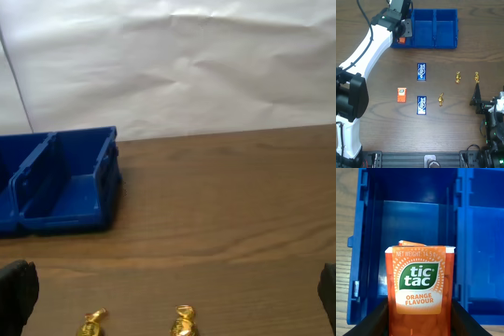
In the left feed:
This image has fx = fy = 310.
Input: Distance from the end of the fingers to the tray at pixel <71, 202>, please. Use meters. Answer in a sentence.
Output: The Euclidean distance from the gripper fingertips to the tray at pixel <71, 202> is 0.374 m.
